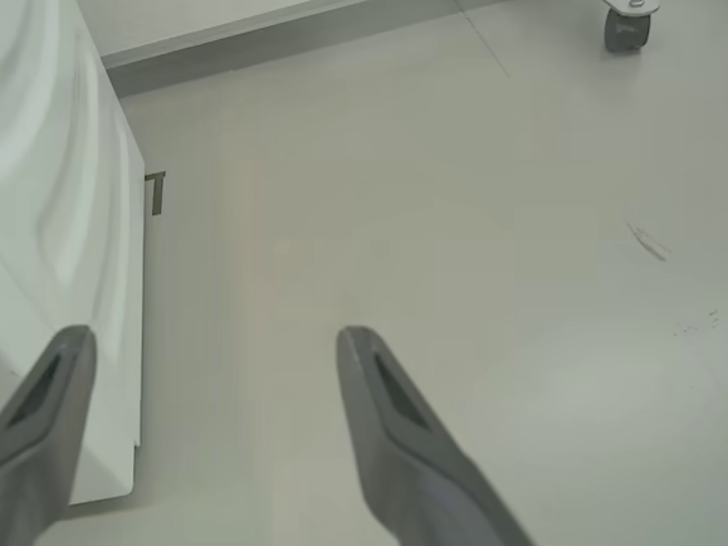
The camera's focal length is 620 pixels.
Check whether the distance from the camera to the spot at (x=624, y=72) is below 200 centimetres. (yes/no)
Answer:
Yes
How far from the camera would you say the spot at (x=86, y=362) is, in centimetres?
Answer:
9.3 centimetres
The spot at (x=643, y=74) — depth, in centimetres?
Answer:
78.6 centimetres
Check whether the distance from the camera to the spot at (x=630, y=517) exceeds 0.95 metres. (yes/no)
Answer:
No
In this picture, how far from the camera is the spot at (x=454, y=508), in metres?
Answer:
0.076 metres
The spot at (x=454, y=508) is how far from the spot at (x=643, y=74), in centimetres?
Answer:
79.9 centimetres
